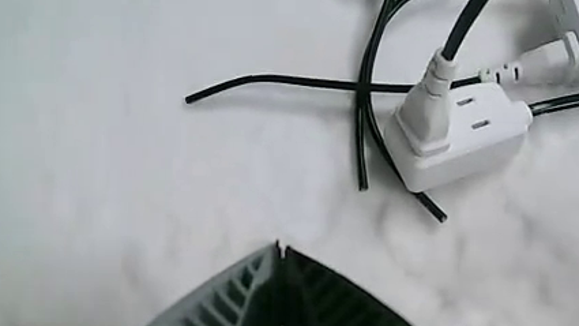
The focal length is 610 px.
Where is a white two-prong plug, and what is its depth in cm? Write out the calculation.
Location: (446, 134)
Edge pixels: (415, 191), (489, 83)
Apparent size = √((489 - 415)² + (191 - 83)²) = 131 px
Actual size ≈ 5.1 cm
Depth = focal length × actual size / apparent size = 610 × 5.1 / 131 = 23.7 cm
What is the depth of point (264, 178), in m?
0.251
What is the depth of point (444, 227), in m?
0.232
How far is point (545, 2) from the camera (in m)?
0.273
